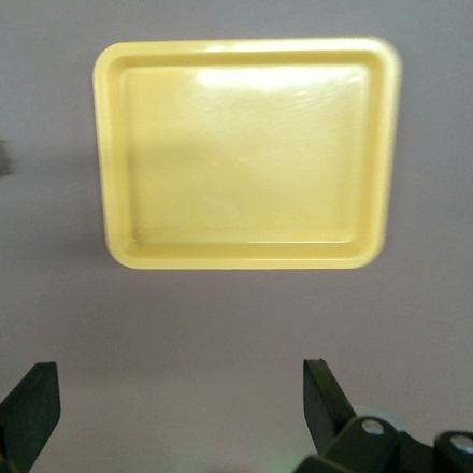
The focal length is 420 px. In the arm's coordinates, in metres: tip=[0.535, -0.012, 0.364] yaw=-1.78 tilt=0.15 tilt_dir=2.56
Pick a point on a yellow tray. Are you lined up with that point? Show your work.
Yellow tray: pixel (244, 154)
Where the gripper would land: (213, 189)
Error right in the image ≈ 0.037 m
Error up in the image ≈ 0.044 m
Image right, in the arm's axes = (cos(yaw), sin(yaw)) = (cos(-1.78), sin(-1.78)) = (-0.208, -0.978)
Image up, in the arm's axes = (-sin(yaw), cos(yaw)) = (0.978, -0.208)
Move = error right × image right + error up × image up = 0.037 × (-0.208, -0.978) + 0.044 × (0.978, -0.208) = (0.035, -0.045) m
Goal = tip + move = (0.535, -0.012) + (0.035, -0.045) = (0.570, -0.057) m
Distance to move = √(0.035² + (-0.045)²) = 0.057 m
Lined up (within 0.02 m)? 0.057 ≥ 0.02, so no
